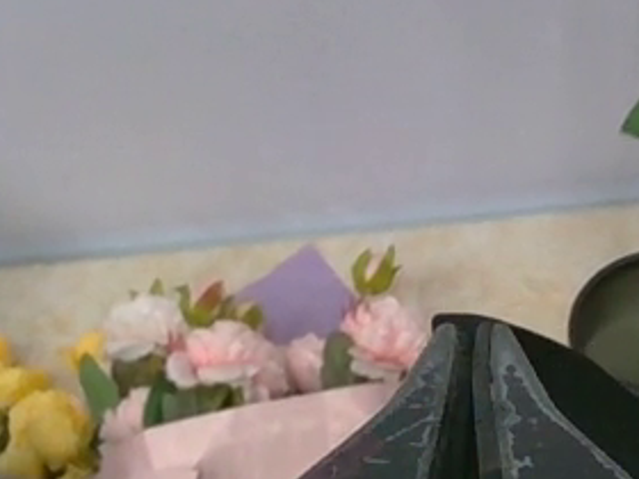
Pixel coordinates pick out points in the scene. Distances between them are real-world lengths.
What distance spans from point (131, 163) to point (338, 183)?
0.518 ft

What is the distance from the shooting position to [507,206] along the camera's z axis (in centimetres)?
72.5

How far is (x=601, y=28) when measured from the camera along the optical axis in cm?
58.8

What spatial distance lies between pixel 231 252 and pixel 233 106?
0.140 metres

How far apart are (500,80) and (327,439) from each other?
0.253 meters

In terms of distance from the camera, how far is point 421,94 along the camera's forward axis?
2.173 feet

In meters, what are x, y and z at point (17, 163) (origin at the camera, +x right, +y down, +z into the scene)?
(-0.226, -0.059, 0.806)

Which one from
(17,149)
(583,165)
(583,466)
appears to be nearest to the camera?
(583,466)

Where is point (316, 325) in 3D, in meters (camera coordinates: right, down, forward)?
(0.001, 0.061, 0.719)

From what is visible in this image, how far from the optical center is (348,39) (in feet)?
2.106

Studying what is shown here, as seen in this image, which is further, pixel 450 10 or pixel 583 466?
pixel 450 10

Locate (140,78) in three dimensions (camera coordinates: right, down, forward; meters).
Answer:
(-0.119, -0.111, 0.709)

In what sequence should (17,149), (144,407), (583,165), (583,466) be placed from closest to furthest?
(583,466) < (144,407) < (583,165) < (17,149)

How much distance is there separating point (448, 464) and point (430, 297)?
0.608 metres

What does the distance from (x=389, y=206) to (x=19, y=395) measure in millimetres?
286

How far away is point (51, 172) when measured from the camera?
0.804 meters

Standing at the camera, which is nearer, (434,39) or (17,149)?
(434,39)

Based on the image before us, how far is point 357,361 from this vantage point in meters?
0.616

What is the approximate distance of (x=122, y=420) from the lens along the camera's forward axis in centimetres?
60.1

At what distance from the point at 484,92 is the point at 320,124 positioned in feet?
0.402

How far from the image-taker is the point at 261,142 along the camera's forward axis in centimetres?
73.2

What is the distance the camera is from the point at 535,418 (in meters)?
0.102
